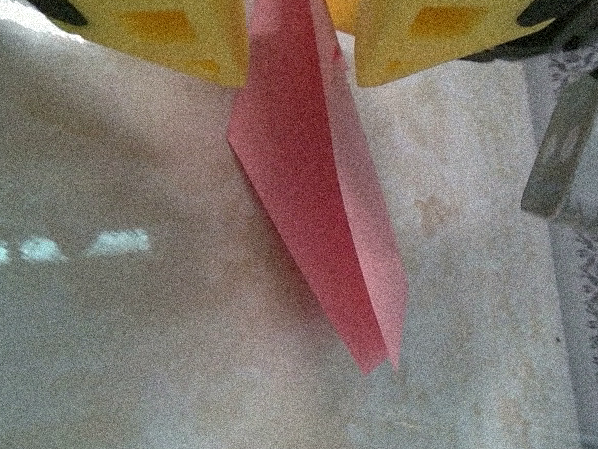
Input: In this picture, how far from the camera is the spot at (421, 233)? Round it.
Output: 25 centimetres
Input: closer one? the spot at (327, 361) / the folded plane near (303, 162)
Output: The folded plane near (303, 162)
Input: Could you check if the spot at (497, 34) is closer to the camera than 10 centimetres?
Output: Yes
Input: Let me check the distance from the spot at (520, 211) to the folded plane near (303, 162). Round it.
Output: 43 centimetres
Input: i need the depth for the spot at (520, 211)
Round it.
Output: 47 centimetres
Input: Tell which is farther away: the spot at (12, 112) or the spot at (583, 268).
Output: The spot at (583, 268)
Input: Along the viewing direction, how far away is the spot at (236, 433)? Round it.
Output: 12 centimetres
